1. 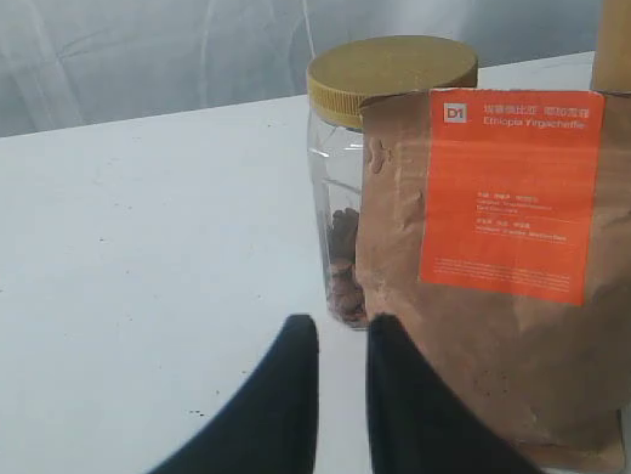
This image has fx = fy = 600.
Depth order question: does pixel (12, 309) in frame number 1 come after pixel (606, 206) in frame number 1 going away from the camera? yes
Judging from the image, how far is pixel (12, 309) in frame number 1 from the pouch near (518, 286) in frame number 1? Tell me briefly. About 35.6 cm.
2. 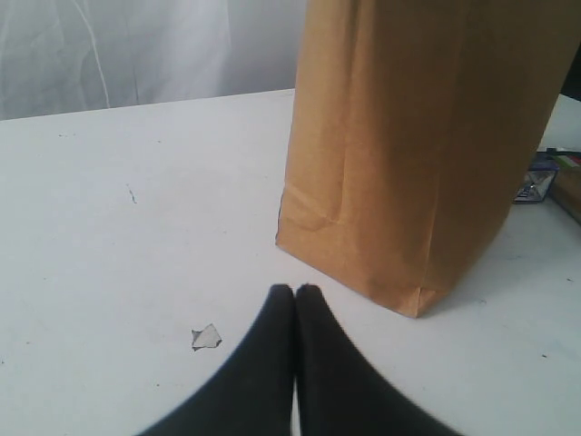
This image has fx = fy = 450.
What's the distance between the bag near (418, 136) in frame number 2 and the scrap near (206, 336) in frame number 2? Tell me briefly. About 19.6 cm.
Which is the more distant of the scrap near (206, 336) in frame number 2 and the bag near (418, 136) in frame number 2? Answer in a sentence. The scrap sits farther back.
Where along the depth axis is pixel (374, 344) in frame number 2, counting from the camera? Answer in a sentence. It's roughly 31.7 cm from the lens.
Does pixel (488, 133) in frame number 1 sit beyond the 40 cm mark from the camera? no
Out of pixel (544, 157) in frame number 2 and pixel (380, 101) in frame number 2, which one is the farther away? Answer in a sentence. I'd go with pixel (544, 157) in frame number 2.
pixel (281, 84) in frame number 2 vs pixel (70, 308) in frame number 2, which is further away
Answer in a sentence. Pixel (281, 84) in frame number 2, it's more distant.
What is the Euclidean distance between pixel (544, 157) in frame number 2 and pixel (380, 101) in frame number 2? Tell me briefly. Looks like 36.1 cm.
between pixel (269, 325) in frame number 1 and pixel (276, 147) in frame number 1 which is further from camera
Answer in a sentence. Pixel (276, 147) in frame number 1 is farther.
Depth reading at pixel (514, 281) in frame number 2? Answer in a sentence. The depth is 38.4 cm.
